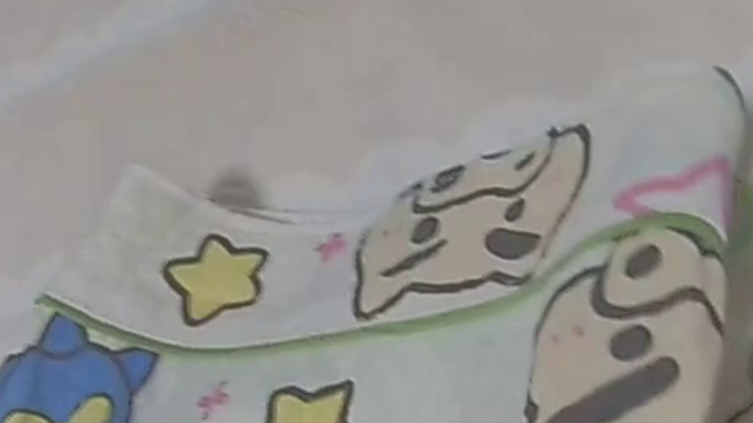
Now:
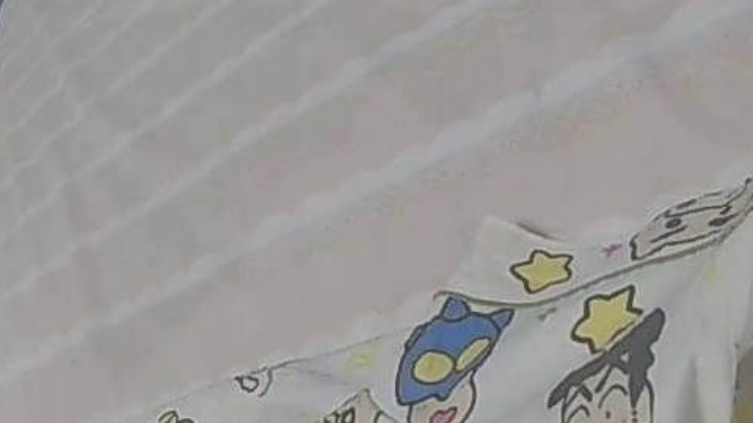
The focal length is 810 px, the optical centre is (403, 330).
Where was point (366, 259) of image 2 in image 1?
[2, 192]
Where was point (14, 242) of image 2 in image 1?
out of view
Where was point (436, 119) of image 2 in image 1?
out of view
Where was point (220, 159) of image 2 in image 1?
out of view
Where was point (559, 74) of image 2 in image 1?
out of view
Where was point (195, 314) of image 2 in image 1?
out of view
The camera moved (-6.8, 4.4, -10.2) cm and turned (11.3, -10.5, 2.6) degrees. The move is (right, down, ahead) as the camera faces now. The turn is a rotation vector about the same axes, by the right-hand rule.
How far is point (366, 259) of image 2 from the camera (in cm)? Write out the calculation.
Same point in image 1: (2, 192)
Lens distortion: too large to triangulate
Depth ≈ 37.3 cm
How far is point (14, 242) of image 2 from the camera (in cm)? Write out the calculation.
Same point in image 1: out of view, so can't triangulate
Depth ≈ 67.7 cm
